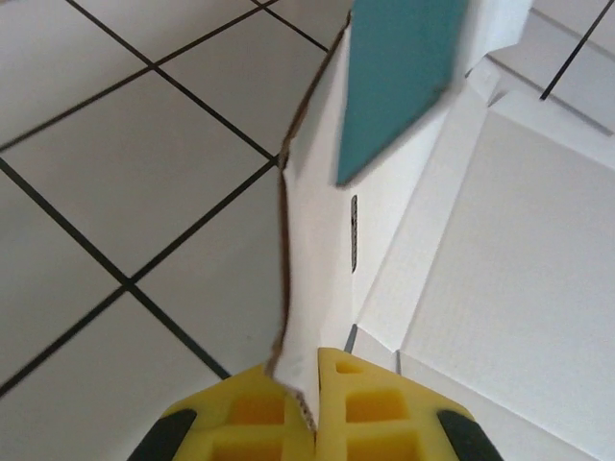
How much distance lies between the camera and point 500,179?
0.238 meters

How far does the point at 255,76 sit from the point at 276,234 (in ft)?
0.374

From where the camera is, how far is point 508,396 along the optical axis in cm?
17.5

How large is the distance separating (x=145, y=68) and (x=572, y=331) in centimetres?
28.4

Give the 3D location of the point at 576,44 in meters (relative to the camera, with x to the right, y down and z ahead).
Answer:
(0.234, -0.163, 0.326)

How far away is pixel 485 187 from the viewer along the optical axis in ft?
0.762

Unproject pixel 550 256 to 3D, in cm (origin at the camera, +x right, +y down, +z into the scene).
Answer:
(14.0, 1.4, 21.6)

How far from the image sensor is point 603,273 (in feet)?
0.713

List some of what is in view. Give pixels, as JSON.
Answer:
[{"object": "box", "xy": [317, 250]}]

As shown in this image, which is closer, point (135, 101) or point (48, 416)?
point (48, 416)

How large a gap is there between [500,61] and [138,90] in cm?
26.7

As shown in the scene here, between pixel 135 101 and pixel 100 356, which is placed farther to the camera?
pixel 135 101

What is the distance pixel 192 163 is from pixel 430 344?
153 mm

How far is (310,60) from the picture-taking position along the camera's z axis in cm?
25.9

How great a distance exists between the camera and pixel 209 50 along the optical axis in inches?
9.72

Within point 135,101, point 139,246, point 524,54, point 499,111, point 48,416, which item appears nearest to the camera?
point 48,416

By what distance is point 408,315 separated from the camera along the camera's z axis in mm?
185

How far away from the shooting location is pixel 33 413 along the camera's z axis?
14.2cm
